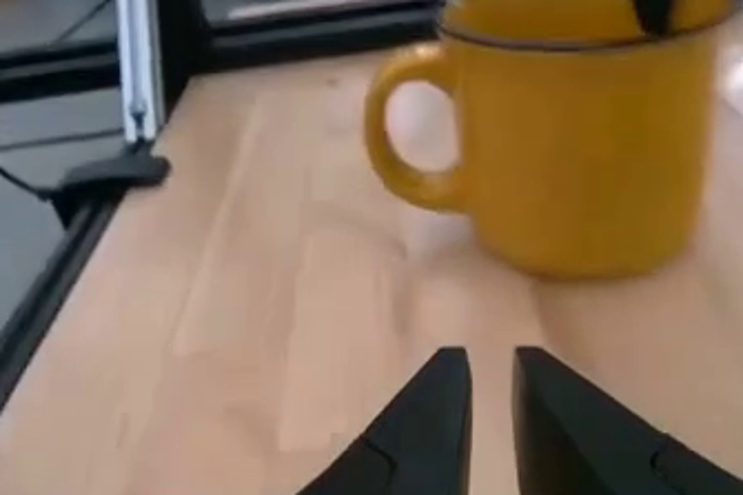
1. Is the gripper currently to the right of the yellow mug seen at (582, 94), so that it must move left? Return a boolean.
False
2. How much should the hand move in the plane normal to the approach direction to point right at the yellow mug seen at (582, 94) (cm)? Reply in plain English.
The alignment correction needed for the yellow mug seen at (582, 94) in the gripper frame is 3.9 cm to the right and 2.1 cm up.
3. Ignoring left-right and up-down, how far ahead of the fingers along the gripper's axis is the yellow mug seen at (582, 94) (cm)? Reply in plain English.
Measured along the approach axis, the fingertips are short of the yellow mug seen at (582, 94) by 14.3 cm.
